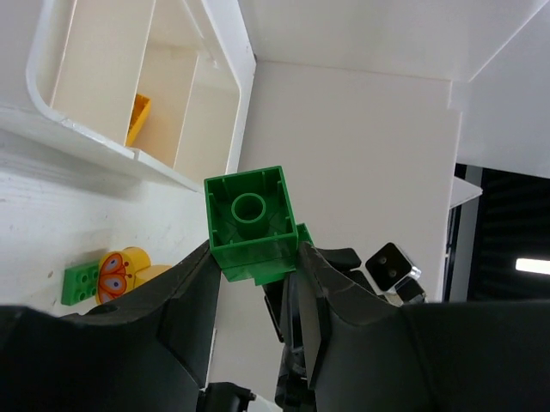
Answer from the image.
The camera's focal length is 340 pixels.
Between the point at 117,320 and the point at 386,105, which is at greater depth? -> The point at 386,105.
Please compute the straight-line distance between the point at 99,18 and the point at 369,224. -> About 72.3 centimetres.
Tell me the distance from the camera to the point at 369,224. -> About 84.2 centimetres.
